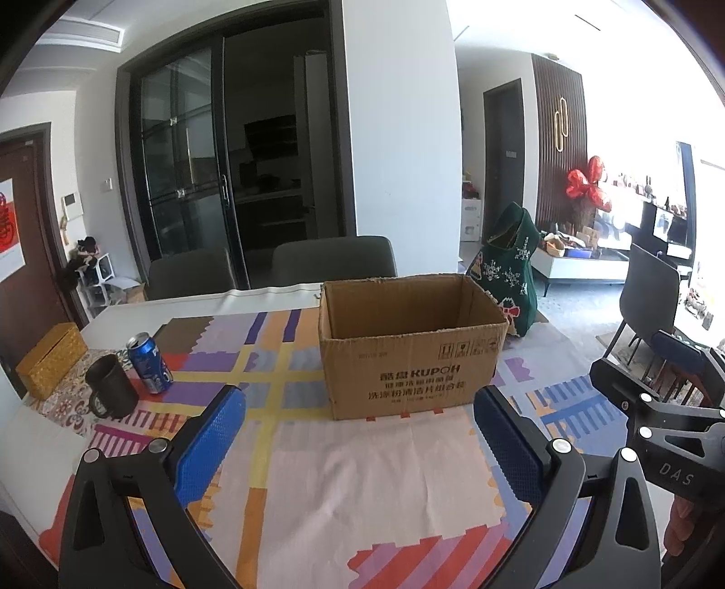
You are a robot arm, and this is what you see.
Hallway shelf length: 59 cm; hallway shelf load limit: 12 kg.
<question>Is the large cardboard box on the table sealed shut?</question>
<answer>No, its top is open.</answer>
<question>How far back from the lens is the point at x=181, y=308? I need it in cm. Tell me briefly.</question>
<answer>The depth is 72.2 centimeters.</answer>
<question>please estimate depth for the blue can at x=150, y=364
I need it in cm. Tell me briefly.</question>
<answer>Estimated at 38.2 centimeters.</answer>
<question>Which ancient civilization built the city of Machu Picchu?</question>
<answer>The Inca civilization built Machu Picchu.</answer>
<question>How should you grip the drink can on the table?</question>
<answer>Gently around its sides, keeping it upright.</answer>
<question>Find how much deeper the table at x=136, y=313 is than the cardboard box at x=410, y=349 in this image. I need it in cm. Tell me briefly.</question>
<answer>The table at x=136, y=313 is farther by 40.8 centimeters.</answer>
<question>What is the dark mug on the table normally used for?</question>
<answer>It is normally used for drinking hot drinks such as coffee or tea.</answer>
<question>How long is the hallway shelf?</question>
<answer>59 cm.</answer>
